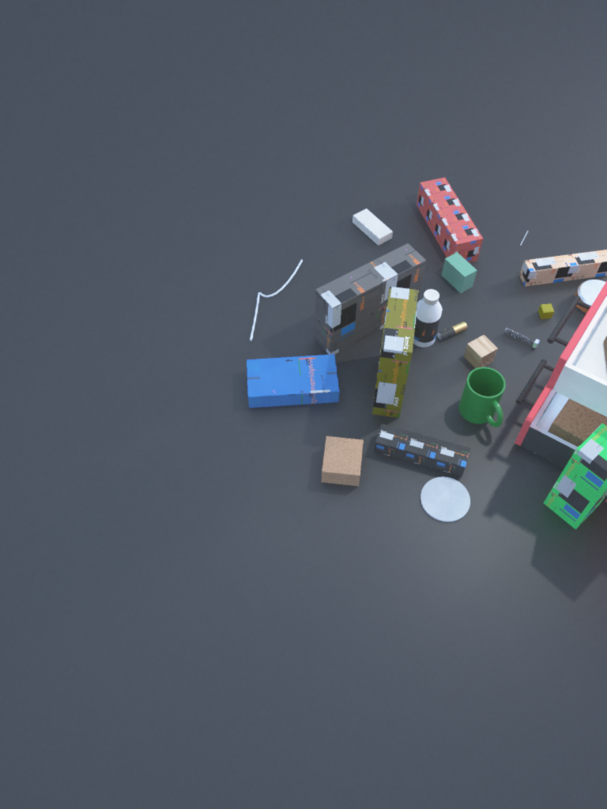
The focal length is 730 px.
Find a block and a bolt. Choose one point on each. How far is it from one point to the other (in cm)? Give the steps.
Block: pixel (480, 351), depth: about 147.0 cm
Bolt: pixel (522, 338), depth: about 152.9 cm
Offset across the image: about 10.8 cm
Depth offset = 152.9 - 147.0 = 5.9 cm
Distance = sqrt(offset across the image^2 + depth offset^2) = sqrt(10.8^2 + 5.9^2) = 12.3 cm
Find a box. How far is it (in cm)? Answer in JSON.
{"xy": [582, 480], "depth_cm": 120.2}
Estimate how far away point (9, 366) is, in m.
1.506
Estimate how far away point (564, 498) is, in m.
1.269
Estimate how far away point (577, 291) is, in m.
1.582
